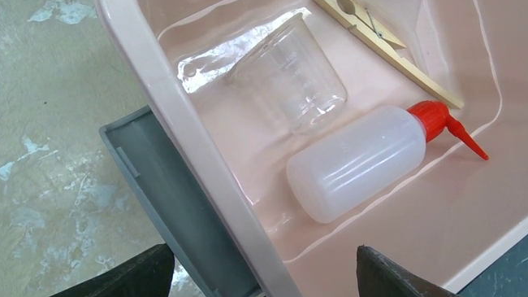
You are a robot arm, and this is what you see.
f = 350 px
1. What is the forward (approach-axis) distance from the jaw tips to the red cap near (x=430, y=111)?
approx. 16.6 centimeters
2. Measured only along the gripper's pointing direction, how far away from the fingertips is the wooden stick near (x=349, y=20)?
approx. 21.1 centimeters
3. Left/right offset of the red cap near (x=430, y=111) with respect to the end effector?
right by 13.2 centimeters
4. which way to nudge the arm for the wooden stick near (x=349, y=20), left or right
right
